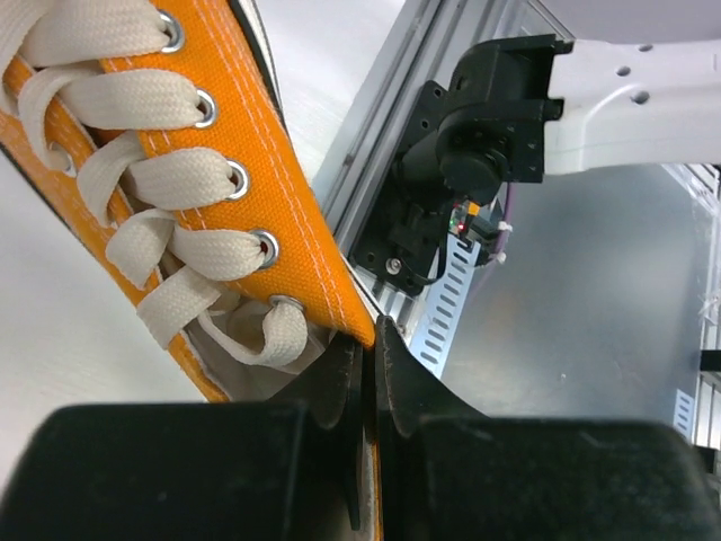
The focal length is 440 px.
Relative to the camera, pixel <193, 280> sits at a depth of 4.3 inches.
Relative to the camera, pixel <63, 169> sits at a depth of 4.1 inches.
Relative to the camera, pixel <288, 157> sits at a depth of 4.3 inches.
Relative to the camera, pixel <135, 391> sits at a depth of 10.5 inches.
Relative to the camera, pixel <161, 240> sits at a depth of 4.2 inches.
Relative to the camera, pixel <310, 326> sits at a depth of 4.6 inches.
